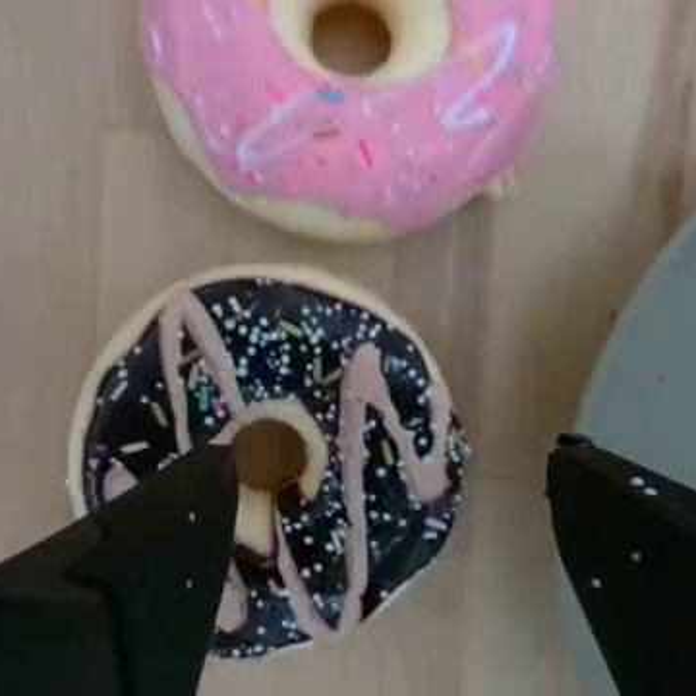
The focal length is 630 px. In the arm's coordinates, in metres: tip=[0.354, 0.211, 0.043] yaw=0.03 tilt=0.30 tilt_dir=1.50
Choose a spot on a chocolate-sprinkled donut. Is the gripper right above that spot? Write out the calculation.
Chocolate-sprinkled donut: pixel (273, 455)
Where the gripper would land: (386, 443)
Error right in the image ≈ -0.022 m
Error up in the image ≈ -0.003 m
Image right, in the arm's axes = (cos(yaw), sin(yaw)) = (cos(0.03), sin(0.03)) = (1.000, 0.030)
Image up, in the arm's axes = (-sin(yaw), cos(yaw)) = (-0.030, 1.000)
Move = error right · image right + error up · image up = -0.022 · (1.000, 0.030) + (-0.003) · (-0.030, 1.000) = (-0.022, -0.004) m
Target = tip + move = (0.354, 0.211) + (-0.022, -0.004) = (0.332, 0.207) m
Length of the move = √((-0.022)² + (-0.004)²) = 0.022 m
Lined up (within 0.02 m)? 0.022 ≥ 0.02, so no
